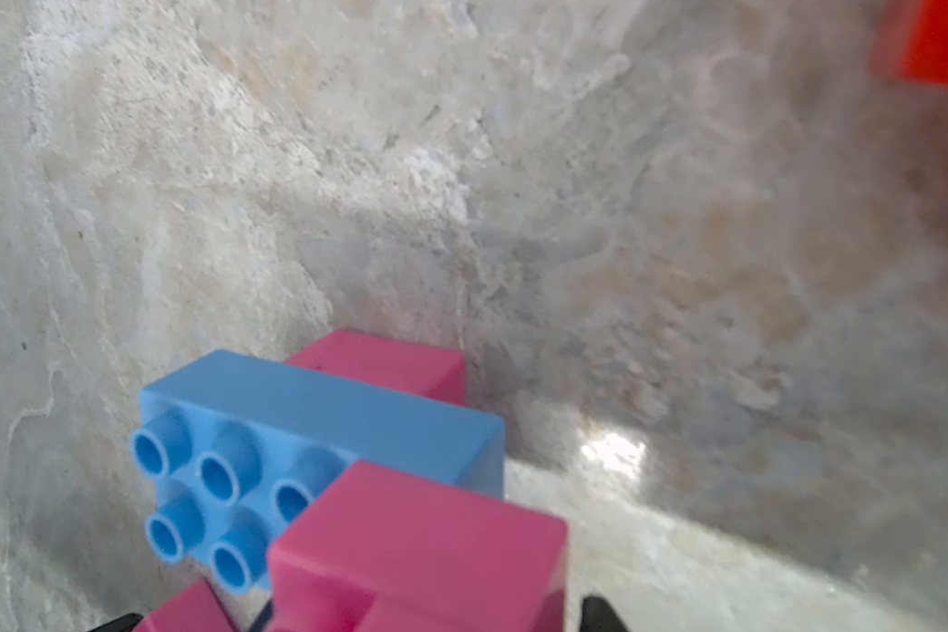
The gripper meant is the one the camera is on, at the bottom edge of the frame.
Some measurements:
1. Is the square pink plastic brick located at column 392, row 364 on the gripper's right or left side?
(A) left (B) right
(A) left
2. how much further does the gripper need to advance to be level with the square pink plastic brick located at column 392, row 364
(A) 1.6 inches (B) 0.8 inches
(A) 1.6 inches
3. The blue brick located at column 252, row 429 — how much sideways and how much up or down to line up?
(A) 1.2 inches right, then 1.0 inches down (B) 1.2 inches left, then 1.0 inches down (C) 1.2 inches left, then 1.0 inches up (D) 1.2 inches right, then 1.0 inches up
(C) 1.2 inches left, then 1.0 inches up
